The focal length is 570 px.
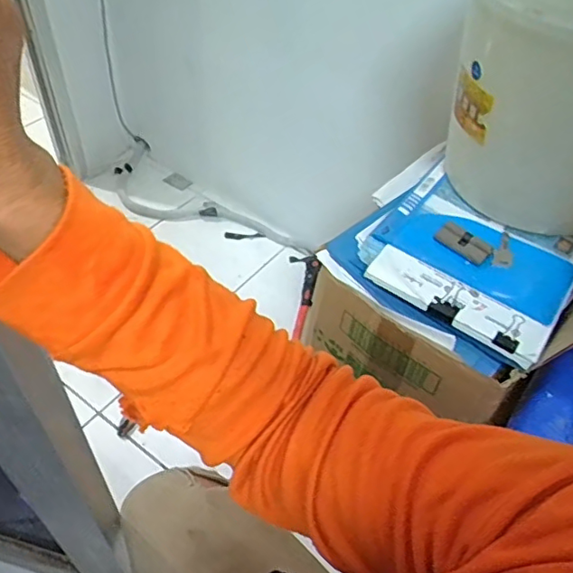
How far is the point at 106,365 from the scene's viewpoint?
0.312 metres

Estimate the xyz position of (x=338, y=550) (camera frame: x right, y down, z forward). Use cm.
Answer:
(2.9, 14.9, 31.9)

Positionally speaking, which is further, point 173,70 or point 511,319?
point 173,70

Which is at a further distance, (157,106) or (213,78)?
(157,106)

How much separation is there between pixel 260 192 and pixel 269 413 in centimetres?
121.0

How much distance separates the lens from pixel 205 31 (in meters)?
1.250

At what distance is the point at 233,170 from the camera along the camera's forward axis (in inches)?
59.14

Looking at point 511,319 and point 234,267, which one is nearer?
point 511,319

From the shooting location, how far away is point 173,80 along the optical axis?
139.4 cm

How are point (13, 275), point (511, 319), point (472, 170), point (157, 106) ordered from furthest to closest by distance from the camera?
point (157, 106) → point (472, 170) → point (511, 319) → point (13, 275)

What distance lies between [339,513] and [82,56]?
4.304ft

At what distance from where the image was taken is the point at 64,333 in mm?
291

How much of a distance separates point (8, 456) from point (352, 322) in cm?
40.4

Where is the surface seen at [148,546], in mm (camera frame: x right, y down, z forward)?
(-150, 283, 617)

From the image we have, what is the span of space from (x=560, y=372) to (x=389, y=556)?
41.2 centimetres

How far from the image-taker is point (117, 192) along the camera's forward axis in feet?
4.816

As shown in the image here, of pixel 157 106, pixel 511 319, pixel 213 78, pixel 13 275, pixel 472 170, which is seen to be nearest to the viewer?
pixel 13 275

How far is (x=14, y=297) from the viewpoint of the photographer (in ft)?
0.888

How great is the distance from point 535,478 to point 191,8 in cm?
124.0

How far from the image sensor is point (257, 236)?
1.402 meters

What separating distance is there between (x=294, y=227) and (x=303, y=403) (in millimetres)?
1214

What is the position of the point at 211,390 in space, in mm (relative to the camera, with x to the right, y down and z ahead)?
(-43, 61, 329)

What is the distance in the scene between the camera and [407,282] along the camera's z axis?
664 mm
